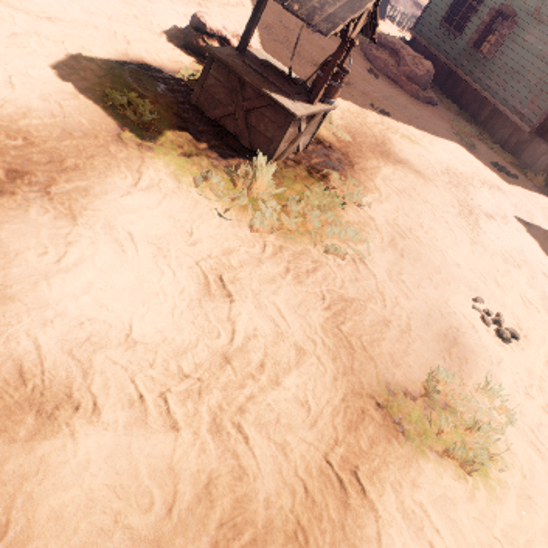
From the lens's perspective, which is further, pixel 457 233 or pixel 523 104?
pixel 523 104

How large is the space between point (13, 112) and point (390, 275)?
13.9 ft

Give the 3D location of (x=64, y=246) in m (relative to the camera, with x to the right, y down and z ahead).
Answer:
(-1.58, -0.22, 3.88)

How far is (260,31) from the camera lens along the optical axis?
445 inches

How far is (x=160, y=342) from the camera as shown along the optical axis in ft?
11.8

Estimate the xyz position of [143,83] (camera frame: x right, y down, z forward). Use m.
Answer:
(-1.71, -2.53, 6.62)

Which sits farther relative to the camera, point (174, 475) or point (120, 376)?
point (120, 376)

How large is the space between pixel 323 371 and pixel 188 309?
1.20 metres

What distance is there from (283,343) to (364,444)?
1.01 meters

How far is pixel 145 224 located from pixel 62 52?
3.22 metres

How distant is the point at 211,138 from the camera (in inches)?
252

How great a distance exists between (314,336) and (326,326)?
8.2 inches

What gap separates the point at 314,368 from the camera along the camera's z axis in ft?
13.3

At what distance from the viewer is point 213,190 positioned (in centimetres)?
537

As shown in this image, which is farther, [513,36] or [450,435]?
[513,36]

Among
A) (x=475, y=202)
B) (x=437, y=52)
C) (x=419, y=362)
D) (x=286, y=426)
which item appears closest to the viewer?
(x=286, y=426)

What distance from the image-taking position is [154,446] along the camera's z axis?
3.01 meters

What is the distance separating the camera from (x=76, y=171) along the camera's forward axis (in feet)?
15.1

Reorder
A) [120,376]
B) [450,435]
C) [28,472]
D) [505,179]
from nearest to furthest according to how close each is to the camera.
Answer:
[28,472], [120,376], [450,435], [505,179]

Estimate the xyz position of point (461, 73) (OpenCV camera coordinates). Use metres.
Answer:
(6.83, -7.25, 17.43)

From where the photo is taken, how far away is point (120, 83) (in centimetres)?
629

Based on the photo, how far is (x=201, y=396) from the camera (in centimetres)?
339

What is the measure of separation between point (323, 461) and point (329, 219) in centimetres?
322
